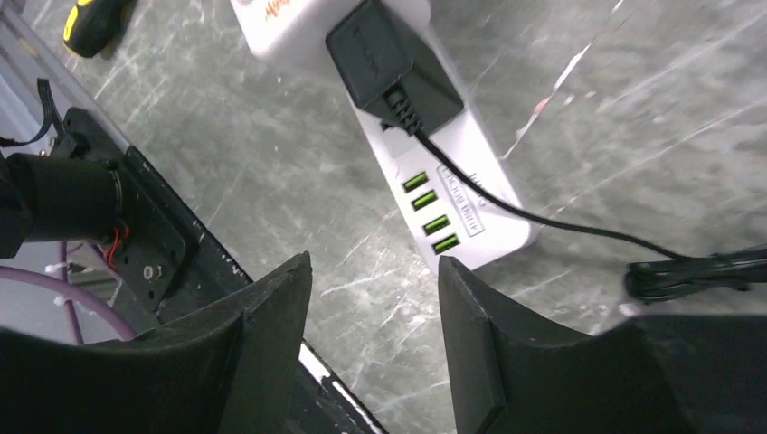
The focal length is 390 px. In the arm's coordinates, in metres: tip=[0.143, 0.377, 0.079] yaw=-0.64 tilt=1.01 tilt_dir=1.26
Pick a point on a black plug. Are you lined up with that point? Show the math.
Black plug: at (398, 83)
Spot straight below the gripper: (436, 256)
Error right in the image ≈ 0.017 m (as if seen from straight overhead; perspective puts the point's pixel left of the landing spot)
Error up in the image ≈ 0.060 m
Image right, in the arm's axes = (cos(yaw), sin(yaw)) = (cos(-0.64), sin(-0.64)) = (0.802, -0.597)
Image up, in the arm's axes = (-sin(yaw), cos(yaw)) = (0.597, 0.802)
Move = error right × image right + error up × image up = 0.017 × (0.802, -0.597) + 0.060 × (0.597, 0.802) = (0.049, 0.038) m
New position = tip + move = (0.143, 0.377) + (0.049, 0.038) = (0.192, 0.415) m
Distance to move = √(0.049² + 0.038²) = 0.062 m
Lined up (within 0.02 m)? 0.062 ≥ 0.02, so no
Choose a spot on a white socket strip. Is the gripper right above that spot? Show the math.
White socket strip: at (459, 226)
Spot straight below the gripper: (436, 256)
Error right in the image ≈ 0.022 m
Error up in the image ≈ 0.014 m
Image right, in the arm's axes = (cos(yaw), sin(yaw)) = (cos(-0.64), sin(-0.64)) = (0.802, -0.597)
Image up, in the arm's axes = (-sin(yaw), cos(yaw)) = (0.597, 0.802)
Move = error right × image right + error up × image up = 0.022 × (0.802, -0.597) + 0.014 × (0.597, 0.802) = (0.026, -0.002) m
New position = tip + move = (0.143, 0.377) + (0.026, -0.002) = (0.169, 0.375) m
Distance to move = √(0.026² + (-0.002)²) = 0.026 m
Lined up (within 0.02 m)? 0.026 ≥ 0.02, so no
